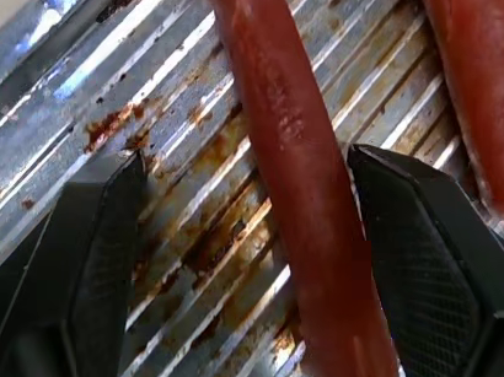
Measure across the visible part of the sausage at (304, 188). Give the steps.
True size ~ 1.8 cm
Edge pixels: (270, 197), (350, 177)
Size in the image = sqrt((350 - 270)**2 + (197 - 177)**2) = 82 px
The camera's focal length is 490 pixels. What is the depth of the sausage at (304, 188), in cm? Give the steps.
Depth = focal length * true size / size in the image = 490 * 1.8 / 82 = 10.8 cm
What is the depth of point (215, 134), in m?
0.11
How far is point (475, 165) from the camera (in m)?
0.11
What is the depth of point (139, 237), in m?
0.10
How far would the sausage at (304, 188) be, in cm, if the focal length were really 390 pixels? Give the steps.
Depth = focal length * true size / size in the image = 390 * 1.8 / 82 = 8.6 cm
